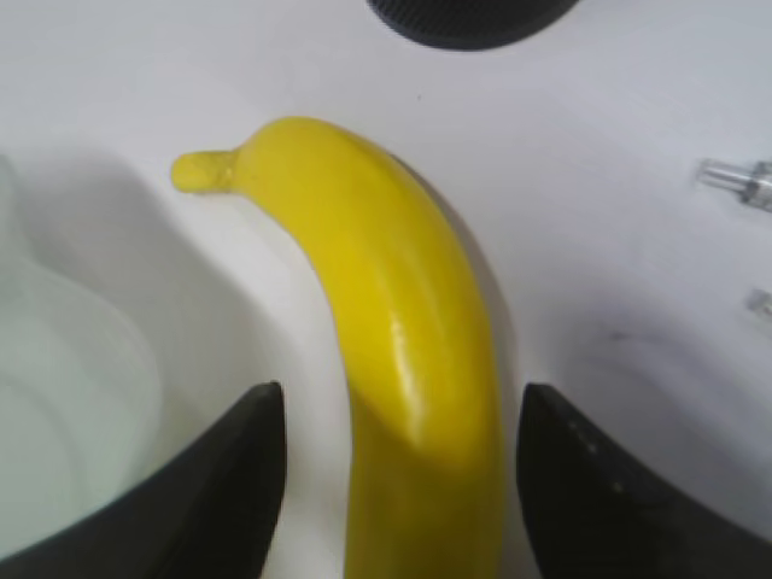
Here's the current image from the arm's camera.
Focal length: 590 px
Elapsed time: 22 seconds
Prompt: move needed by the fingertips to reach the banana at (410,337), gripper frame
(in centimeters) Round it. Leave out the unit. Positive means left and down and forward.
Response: 0, -2, 1

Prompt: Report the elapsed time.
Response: 22 seconds

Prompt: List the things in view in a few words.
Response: yellow banana, black gripper fingers, translucent whitish object, dark rounded object, shiny metallic pieces

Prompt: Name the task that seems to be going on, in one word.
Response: grasping

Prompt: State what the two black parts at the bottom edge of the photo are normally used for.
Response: gripping objects

